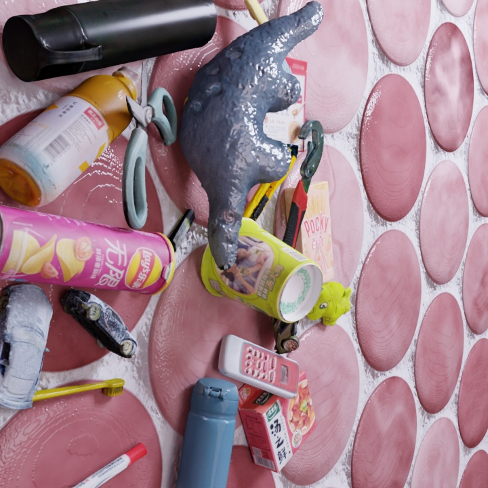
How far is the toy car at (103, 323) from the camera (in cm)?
66.4
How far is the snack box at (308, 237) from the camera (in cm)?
95.5
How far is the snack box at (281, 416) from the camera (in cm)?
90.7
